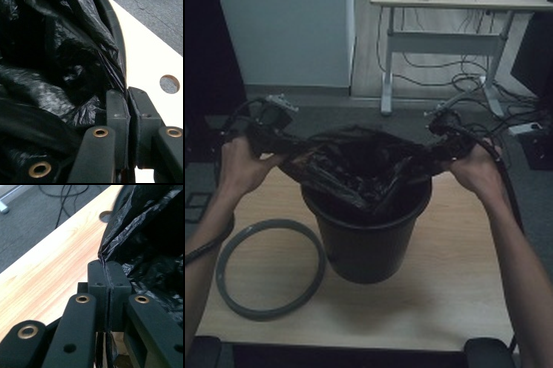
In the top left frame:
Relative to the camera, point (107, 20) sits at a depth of 5.0 inches.
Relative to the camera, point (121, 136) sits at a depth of 3.1 inches.
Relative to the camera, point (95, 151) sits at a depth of 2.4 inches.
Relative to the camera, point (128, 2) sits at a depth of 53.3 inches.
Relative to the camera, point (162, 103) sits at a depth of 15.8 inches.
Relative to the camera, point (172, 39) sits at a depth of 48.9 inches.
